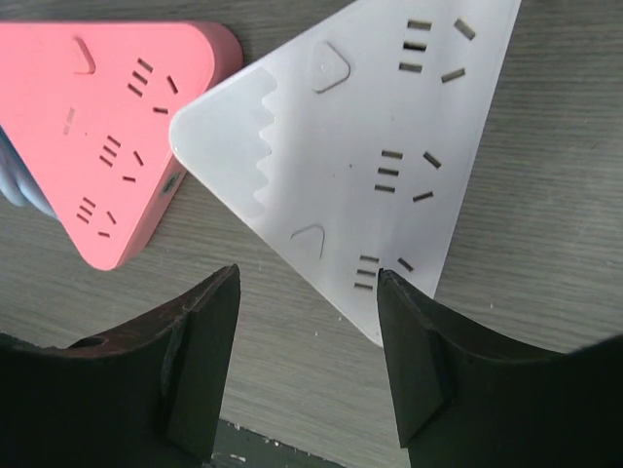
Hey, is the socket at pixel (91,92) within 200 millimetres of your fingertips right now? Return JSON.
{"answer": true}

